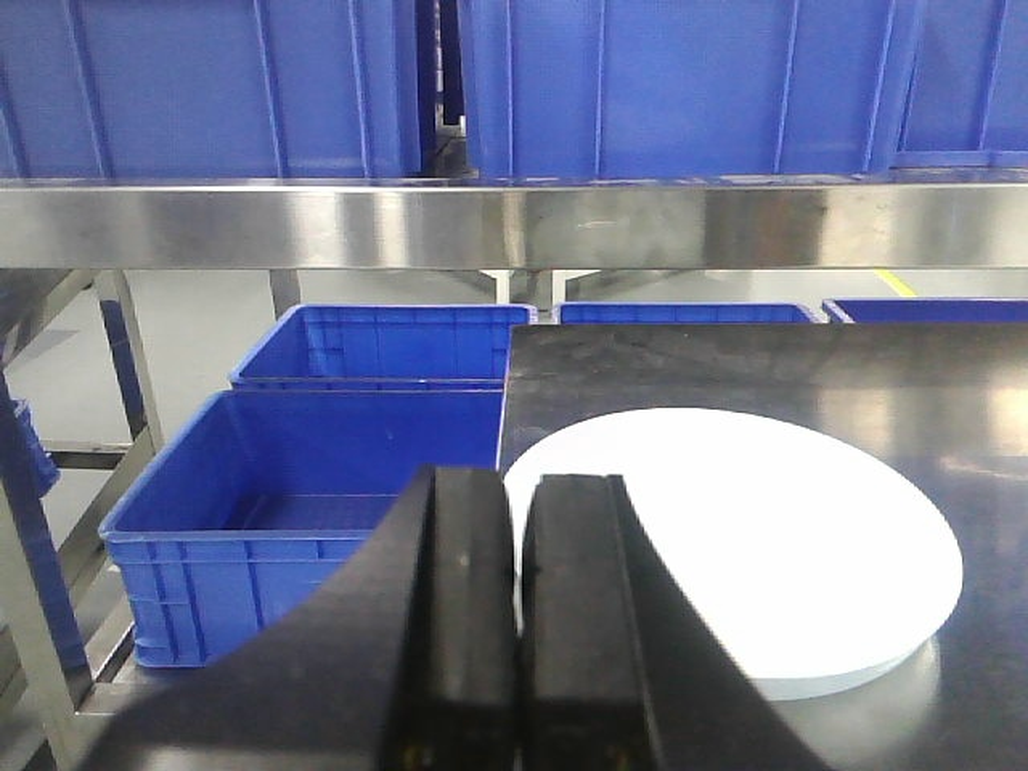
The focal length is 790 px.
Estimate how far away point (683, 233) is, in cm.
54.9
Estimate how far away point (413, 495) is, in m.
0.11
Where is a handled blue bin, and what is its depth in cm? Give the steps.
Location: (583, 89)
Opposite edges: (465, 89), (906, 89)
Size in pixels = 906 - 465 = 441 px
True size: about 32.0 cm
Depth = focal length * true size / size in pixels = 790 * 32.0 / 441 = 57.3 cm
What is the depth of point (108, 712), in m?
0.81
